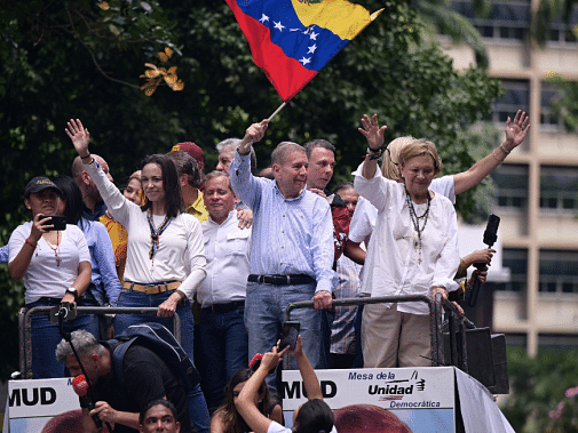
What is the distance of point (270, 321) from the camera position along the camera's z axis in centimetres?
1673

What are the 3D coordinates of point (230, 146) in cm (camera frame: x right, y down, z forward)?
(-46, -55, 2040)

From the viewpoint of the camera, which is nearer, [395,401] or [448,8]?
[395,401]

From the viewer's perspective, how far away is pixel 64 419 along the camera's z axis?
54.7 feet

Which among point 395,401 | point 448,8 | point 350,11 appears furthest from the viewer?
point 448,8

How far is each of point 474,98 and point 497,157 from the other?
28128 mm

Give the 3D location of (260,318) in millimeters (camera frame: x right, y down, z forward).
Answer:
(-184, 656, 16764)

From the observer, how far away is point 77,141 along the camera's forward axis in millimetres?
17839

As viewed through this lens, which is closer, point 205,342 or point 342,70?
point 205,342

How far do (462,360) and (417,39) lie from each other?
27.5 m

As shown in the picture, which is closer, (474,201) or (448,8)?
(474,201)

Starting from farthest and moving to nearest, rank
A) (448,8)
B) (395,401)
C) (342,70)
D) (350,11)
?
(448,8)
(342,70)
(350,11)
(395,401)

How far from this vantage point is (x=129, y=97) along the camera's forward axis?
37.0 meters

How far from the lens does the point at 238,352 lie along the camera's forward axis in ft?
57.6

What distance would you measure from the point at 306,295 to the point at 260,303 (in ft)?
0.99

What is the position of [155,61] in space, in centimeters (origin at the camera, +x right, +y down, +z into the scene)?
(-180, -209, 3498)

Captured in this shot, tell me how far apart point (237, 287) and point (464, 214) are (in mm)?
23707

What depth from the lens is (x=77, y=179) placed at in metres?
20.1

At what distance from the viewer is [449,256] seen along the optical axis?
16.1m

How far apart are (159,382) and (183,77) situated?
2342 centimetres

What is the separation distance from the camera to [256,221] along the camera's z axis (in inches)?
682

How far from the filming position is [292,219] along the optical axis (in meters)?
17.1

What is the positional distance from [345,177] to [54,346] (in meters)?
21.9
